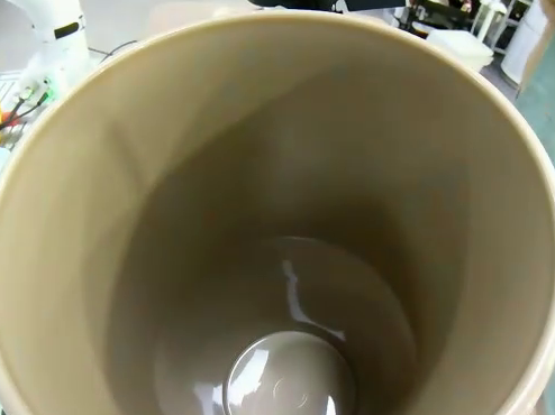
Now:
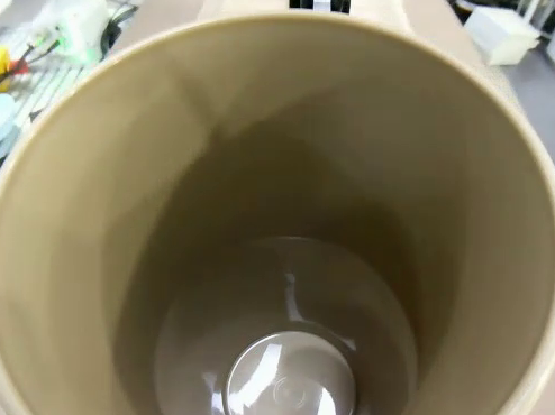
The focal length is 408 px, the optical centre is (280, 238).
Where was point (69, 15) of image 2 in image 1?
[56, 68]
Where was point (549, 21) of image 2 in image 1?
[504, 37]
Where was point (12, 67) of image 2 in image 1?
[5, 120]
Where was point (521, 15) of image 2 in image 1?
[475, 34]
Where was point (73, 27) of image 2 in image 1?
[61, 80]
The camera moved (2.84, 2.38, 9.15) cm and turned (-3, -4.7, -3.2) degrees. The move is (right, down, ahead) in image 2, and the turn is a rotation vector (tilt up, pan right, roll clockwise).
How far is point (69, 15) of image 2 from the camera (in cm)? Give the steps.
Match in image 1: (56, 68)
Lens distortion: too large to triangulate
Depth ≈ 66.2 cm
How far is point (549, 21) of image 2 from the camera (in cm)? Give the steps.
Match in image 1: (504, 37)
Lens distortion: too large to triangulate
Depth ≈ 252.2 cm
